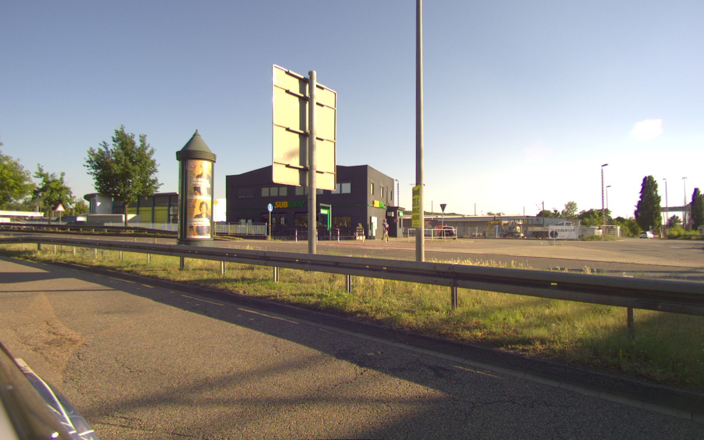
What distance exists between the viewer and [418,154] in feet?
26.8

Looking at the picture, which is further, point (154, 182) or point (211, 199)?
point (154, 182)

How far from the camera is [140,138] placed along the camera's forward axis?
3521cm

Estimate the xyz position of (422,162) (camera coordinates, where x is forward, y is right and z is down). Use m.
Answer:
(8.17, 1.70, -1.22)

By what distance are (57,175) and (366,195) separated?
33254 millimetres

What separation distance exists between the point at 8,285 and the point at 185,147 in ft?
28.4

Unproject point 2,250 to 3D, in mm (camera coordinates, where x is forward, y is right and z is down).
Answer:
(17848, -16817, 1499)

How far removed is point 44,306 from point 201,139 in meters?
11.3

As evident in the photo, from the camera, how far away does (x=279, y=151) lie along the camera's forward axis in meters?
9.59

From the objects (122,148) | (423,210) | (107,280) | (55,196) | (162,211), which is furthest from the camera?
(162,211)

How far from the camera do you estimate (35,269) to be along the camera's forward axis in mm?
12286

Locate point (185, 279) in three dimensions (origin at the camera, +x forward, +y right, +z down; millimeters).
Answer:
(8660, -3820, 1393)

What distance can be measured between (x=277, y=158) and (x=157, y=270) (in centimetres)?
452

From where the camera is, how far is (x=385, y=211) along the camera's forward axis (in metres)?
43.6

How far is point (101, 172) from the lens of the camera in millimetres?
34180

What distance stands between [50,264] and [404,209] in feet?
122

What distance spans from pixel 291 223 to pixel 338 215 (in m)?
5.74

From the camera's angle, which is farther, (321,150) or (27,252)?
(27,252)

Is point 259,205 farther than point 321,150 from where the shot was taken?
Yes

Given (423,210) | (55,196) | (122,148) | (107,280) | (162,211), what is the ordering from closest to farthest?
(423,210)
(107,280)
(122,148)
(55,196)
(162,211)

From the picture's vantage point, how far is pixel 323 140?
11.0 meters

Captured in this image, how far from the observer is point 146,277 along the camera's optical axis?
9340 mm

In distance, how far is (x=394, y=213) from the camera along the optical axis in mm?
43632
